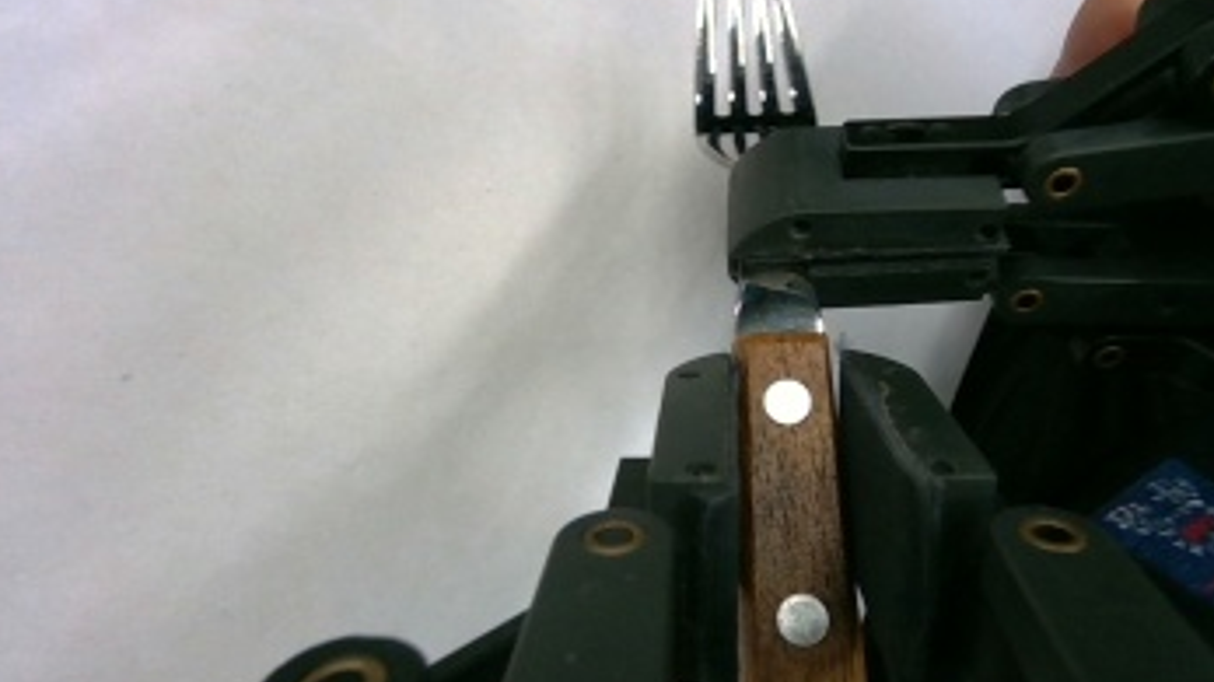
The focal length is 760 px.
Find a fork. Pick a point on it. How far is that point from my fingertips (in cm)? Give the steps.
Where the fingertips would meet: pixel (788, 414), depth ≈ 11.4 cm
Fork: pixel (767, 92), depth ≈ 13.3 cm
Forward = object depth − fingertip depth = 13.3 − 11.4 = 1.9 cm
Right of the fingertips ≈ -0.2 cm
Down from the fingertips ≈ -5.5 cm
Straight-line distance = √(forward² + right² + down²) = √(1.9² + (-0.2)² + (-5.5)²) = 5.8 cm
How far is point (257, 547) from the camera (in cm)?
13.1
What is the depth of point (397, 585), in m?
0.14
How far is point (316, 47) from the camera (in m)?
0.17
